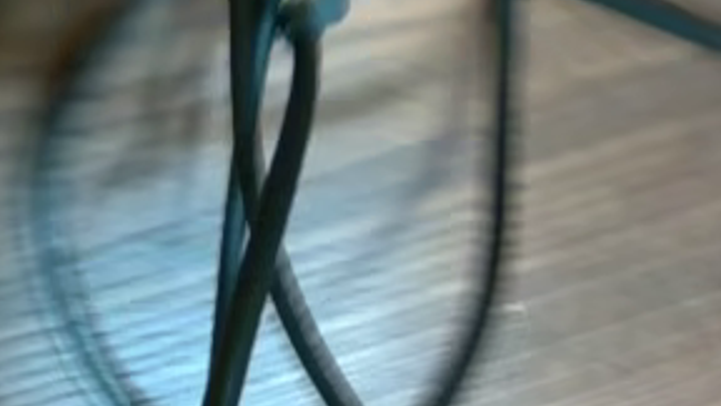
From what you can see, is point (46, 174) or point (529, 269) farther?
point (529, 269)

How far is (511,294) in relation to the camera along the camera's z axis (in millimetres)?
181

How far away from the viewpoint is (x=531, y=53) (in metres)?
0.161

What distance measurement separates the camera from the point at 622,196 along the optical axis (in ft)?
0.593

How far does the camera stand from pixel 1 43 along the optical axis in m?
0.126

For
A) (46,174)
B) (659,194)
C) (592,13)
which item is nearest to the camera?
(46,174)

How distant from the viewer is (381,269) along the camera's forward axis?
0.168 meters

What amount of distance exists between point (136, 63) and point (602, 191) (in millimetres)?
99

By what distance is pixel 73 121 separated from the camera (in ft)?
0.443

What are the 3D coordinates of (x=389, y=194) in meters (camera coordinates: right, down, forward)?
(0.005, -0.002, 0.162)

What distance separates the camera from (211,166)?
0.147 meters

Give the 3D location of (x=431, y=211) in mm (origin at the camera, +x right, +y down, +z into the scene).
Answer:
(13, 2, 167)

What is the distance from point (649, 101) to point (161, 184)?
98mm

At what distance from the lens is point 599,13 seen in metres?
0.162

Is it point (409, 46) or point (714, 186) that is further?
point (714, 186)

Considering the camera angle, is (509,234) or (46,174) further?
(509,234)

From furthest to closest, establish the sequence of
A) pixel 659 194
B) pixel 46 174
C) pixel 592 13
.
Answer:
pixel 659 194
pixel 592 13
pixel 46 174

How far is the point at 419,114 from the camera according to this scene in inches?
6.20

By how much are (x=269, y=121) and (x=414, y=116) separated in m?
0.028

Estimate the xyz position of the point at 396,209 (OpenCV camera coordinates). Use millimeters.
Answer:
(6, 1, 164)

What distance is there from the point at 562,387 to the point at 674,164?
0.055 metres
